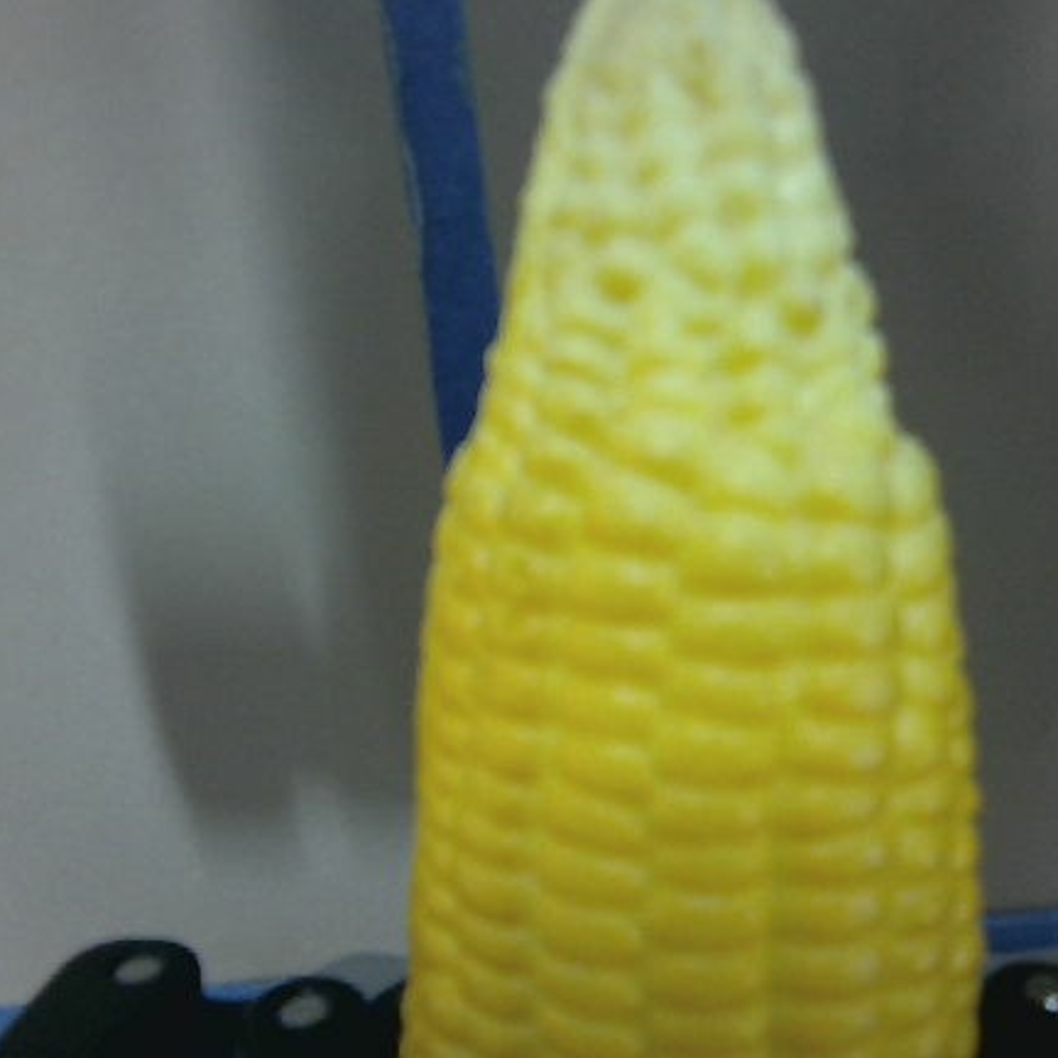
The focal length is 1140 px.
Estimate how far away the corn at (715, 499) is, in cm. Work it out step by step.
Actual span ≈ 4.4 cm
Endpoints: (446, 499), (936, 499)
Span in pixels = 936 - 446 = 490 px
Depth = focal length * actual span / span in pixels = 1140 * 4.4 / 490 = 10.2 cm
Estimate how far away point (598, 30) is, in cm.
10.4
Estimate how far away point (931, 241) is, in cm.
15.0
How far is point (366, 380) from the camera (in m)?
0.153
